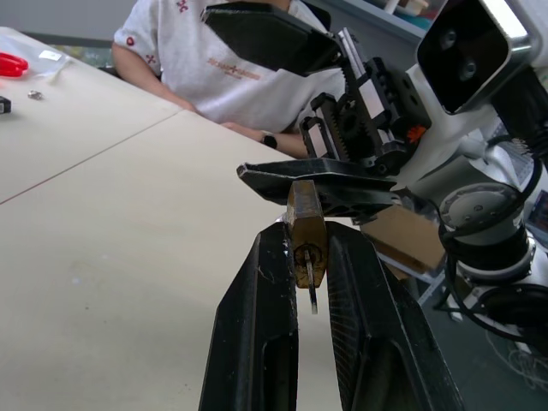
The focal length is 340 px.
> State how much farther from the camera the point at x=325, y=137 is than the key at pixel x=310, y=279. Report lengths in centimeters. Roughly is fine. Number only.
7
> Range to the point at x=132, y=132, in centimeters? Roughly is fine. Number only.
50
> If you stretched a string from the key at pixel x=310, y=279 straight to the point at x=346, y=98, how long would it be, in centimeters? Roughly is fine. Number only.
10
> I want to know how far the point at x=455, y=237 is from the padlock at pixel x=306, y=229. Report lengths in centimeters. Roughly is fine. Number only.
22
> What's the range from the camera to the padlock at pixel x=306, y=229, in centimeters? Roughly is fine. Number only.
9
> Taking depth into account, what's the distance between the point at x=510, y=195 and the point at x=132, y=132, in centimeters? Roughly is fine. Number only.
47
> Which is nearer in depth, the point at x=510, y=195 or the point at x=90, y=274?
point at x=510, y=195
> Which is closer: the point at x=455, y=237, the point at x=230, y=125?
point at x=455, y=237
